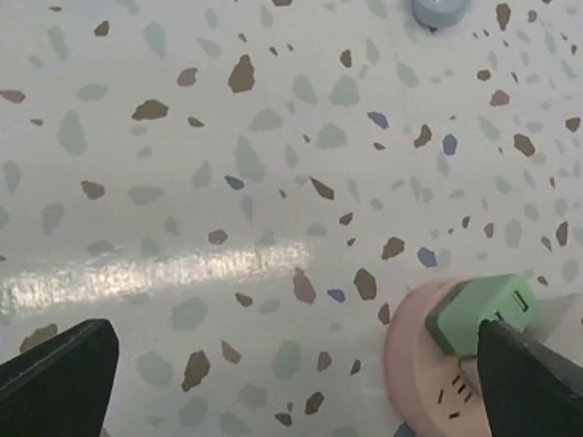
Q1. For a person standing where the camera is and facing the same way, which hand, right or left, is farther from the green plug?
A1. left

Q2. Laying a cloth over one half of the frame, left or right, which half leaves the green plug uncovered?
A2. left

